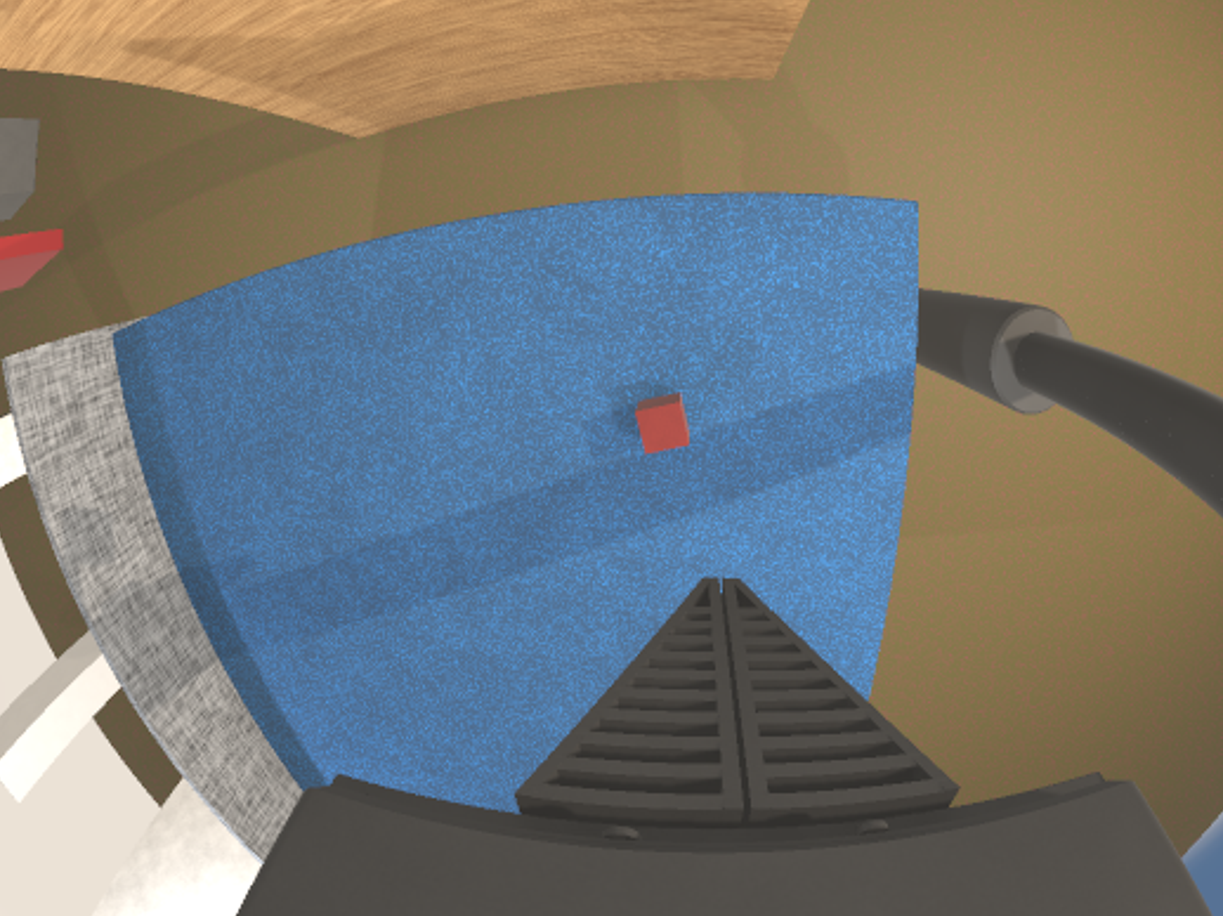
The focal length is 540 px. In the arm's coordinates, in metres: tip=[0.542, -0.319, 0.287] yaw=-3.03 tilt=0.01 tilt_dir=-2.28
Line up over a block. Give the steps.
Block: at (662, 423)
Going straight down, the gripper lands at: (700, 383)
Offset right in the picture ≈ -0.026 m
Offset up in the picture ≈ -0.022 m
Picture right, in the arm's axes = (cos(yaw), sin(yaw)) = (cos(-3.03), sin(-3.03)) = (-0.994, -0.111)
Picture up, in the arm's axes = (-sin(yaw), cos(yaw)) = (0.111, -0.994)
Move = offset right × picture right + offset up × picture up = -0.026 × (-0.994, -0.111) + (-0.022) × (0.111, -0.994) = (0.023, 0.025) m
New position = tip + move = (0.542, -0.319) + (0.023, 0.025) = (0.565, -0.294) m
Distance to move = √(0.023² + 0.025²) = 0.034 m
Lined up already (within 0.02 m)? 0.034 ≥ 0.02, so no
